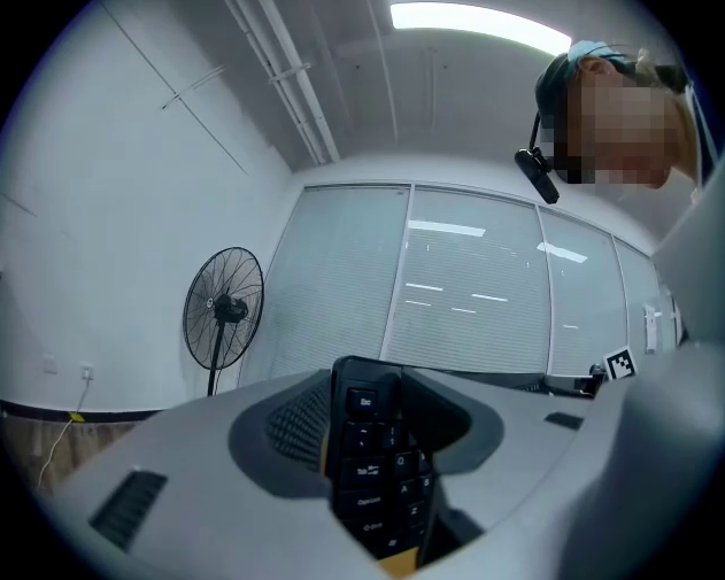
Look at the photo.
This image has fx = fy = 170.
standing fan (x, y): (223,311)
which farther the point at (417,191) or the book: not in the image
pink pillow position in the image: not in this picture
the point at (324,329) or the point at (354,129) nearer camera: the point at (324,329)
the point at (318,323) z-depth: 1151 millimeters
